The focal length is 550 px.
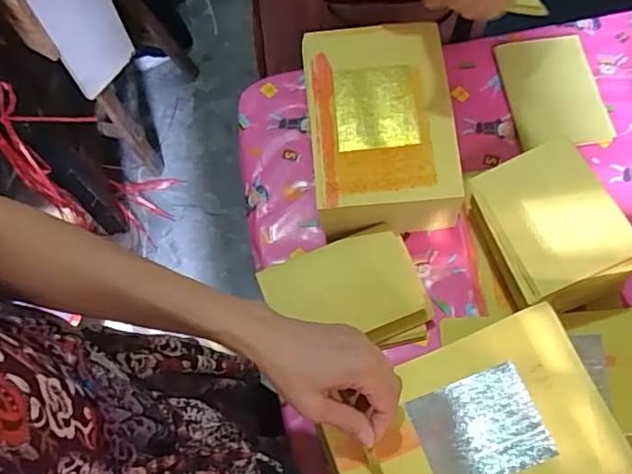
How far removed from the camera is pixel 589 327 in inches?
23.42

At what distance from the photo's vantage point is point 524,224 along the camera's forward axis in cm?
57.4

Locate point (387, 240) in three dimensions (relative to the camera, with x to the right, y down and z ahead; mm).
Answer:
(81, 5, 610)

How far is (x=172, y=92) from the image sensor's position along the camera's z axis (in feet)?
5.644

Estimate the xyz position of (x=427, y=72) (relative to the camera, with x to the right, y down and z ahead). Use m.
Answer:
(0.128, -0.185, 0.636)

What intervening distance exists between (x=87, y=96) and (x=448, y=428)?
1.183m

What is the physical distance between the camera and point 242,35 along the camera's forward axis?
1821mm

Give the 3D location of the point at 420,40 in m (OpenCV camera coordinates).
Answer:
(0.122, -0.224, 0.648)

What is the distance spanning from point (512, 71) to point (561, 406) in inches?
17.91

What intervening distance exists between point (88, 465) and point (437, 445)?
0.296 meters

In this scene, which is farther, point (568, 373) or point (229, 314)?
point (568, 373)

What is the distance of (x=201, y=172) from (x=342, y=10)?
953mm

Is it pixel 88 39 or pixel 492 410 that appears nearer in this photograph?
pixel 492 410

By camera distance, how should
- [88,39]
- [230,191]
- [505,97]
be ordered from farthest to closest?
[230,191] > [88,39] > [505,97]

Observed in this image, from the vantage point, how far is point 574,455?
43.5 cm

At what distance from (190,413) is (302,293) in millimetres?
193

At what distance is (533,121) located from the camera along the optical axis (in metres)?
0.719

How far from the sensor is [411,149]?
0.605 meters

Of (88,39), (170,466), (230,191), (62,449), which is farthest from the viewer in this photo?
(230,191)

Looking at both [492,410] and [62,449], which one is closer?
[62,449]

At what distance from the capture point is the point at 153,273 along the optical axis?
407 mm

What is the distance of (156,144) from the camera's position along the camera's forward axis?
1.625 meters

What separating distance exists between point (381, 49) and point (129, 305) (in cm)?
42.4
